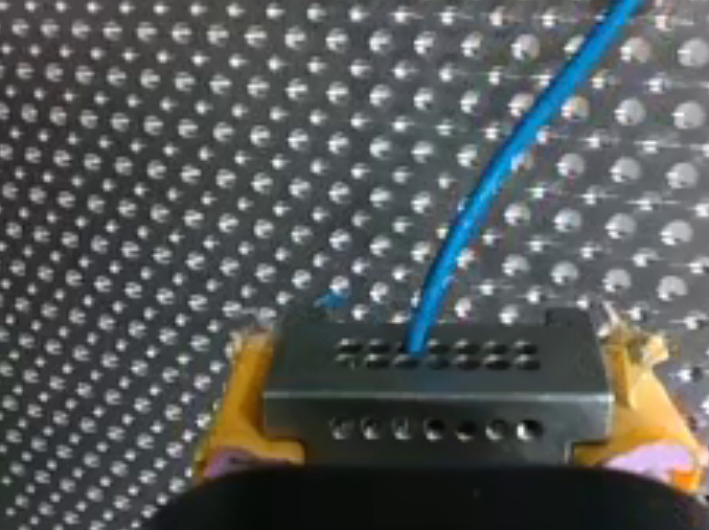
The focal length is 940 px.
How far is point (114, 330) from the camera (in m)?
0.477
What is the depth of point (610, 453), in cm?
11.5
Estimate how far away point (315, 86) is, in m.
0.384
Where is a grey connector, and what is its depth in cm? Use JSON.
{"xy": [431, 387], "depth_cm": 11.5}
